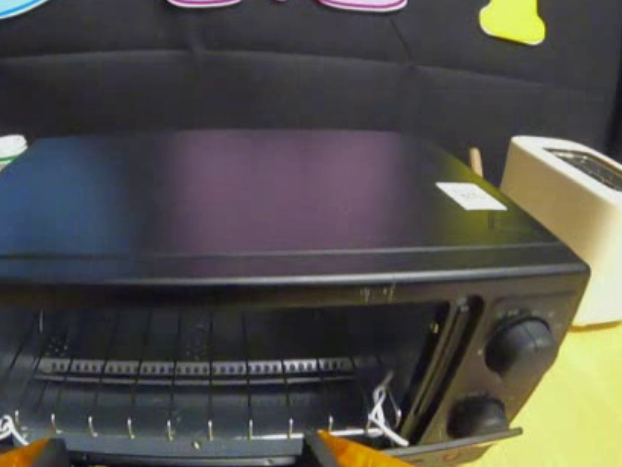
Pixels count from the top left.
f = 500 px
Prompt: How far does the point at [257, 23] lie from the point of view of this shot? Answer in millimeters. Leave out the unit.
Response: 642

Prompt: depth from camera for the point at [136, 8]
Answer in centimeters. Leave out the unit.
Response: 58.1

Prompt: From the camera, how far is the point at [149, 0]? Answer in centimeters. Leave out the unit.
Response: 58.2

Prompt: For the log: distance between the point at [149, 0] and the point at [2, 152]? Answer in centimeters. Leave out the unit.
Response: 33.3

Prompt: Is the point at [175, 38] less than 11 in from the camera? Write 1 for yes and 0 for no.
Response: 0

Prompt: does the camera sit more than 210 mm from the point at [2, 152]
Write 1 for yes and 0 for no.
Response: 1

